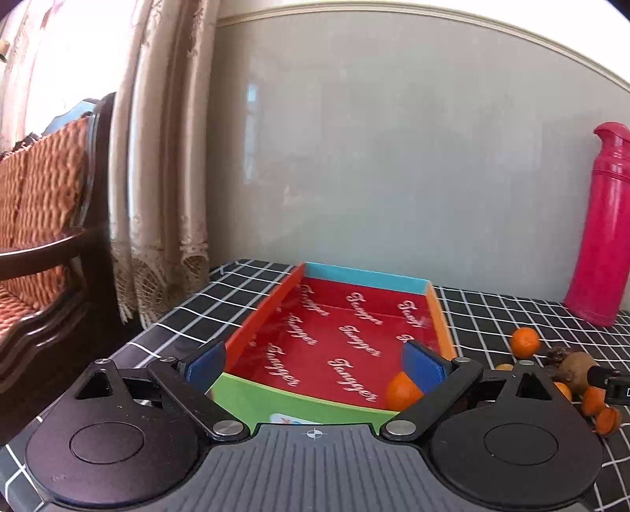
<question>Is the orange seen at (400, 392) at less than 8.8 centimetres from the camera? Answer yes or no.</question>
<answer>no</answer>
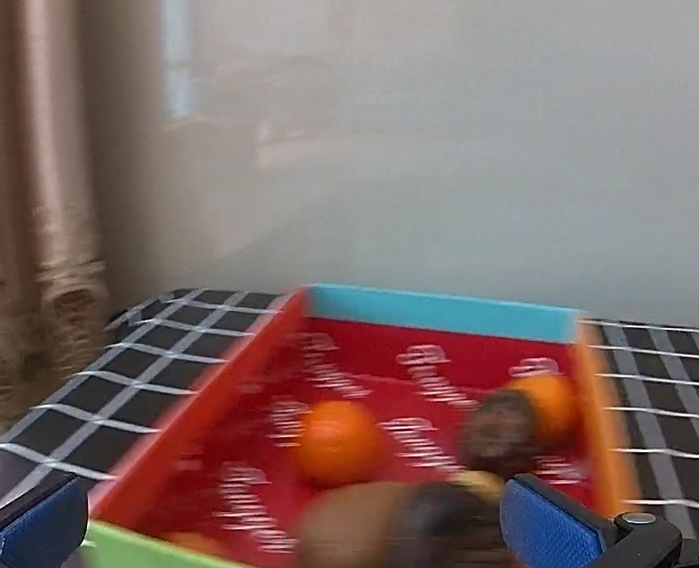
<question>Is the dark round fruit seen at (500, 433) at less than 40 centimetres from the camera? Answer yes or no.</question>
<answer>yes</answer>
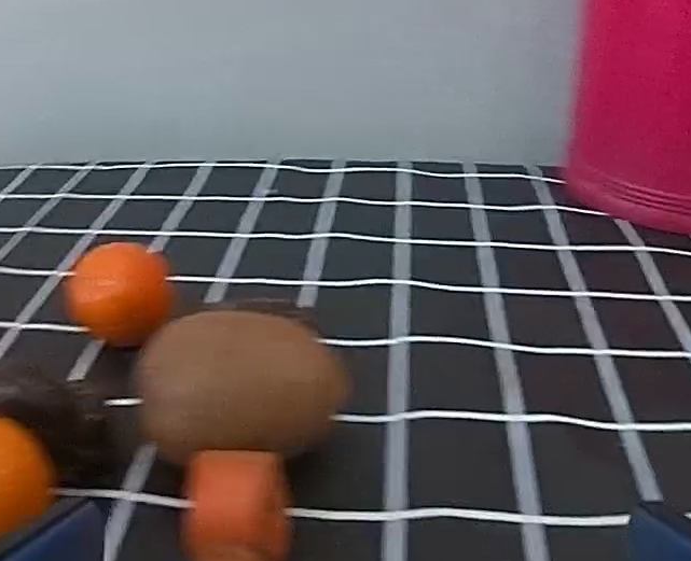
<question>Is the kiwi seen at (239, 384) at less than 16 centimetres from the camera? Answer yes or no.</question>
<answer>no</answer>
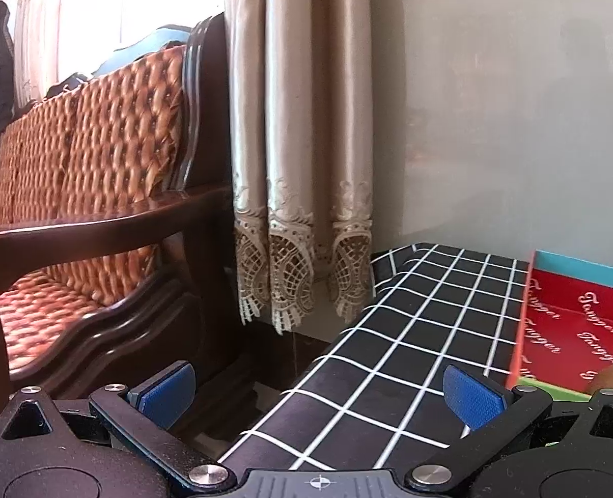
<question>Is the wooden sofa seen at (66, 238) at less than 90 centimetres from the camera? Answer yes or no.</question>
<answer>yes</answer>
